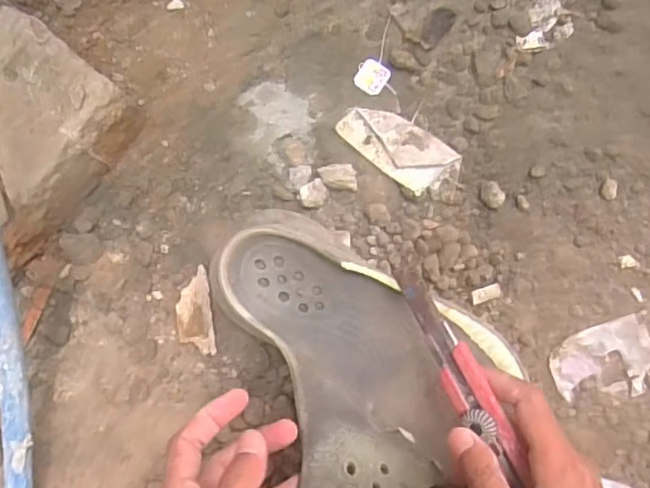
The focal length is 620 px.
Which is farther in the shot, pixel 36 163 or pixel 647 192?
pixel 647 192

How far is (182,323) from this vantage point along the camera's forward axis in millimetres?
475

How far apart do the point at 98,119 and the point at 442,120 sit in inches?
10.30

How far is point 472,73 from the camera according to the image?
507 mm

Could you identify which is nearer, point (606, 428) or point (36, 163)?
point (36, 163)

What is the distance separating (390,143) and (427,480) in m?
0.249

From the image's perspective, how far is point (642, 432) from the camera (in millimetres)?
473

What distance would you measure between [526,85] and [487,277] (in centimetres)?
15.8

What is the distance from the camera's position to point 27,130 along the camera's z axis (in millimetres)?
411

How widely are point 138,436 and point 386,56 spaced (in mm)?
351

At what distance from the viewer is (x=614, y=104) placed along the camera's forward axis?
502 millimetres

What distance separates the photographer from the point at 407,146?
485 millimetres

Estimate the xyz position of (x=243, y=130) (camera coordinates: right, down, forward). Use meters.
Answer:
(-0.064, -0.089, 0.490)

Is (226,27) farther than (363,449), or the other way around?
(226,27)

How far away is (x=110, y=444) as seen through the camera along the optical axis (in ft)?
1.532

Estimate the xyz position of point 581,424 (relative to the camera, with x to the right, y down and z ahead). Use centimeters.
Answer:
(19.7, 13.8, 47.8)

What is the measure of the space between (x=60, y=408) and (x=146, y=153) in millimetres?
203

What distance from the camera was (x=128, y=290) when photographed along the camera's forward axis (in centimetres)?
48.2

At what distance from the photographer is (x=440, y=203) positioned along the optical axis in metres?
0.492

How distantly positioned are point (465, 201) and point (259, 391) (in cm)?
21.9

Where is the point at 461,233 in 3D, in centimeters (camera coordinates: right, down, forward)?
(10.7, -0.8, 49.0)
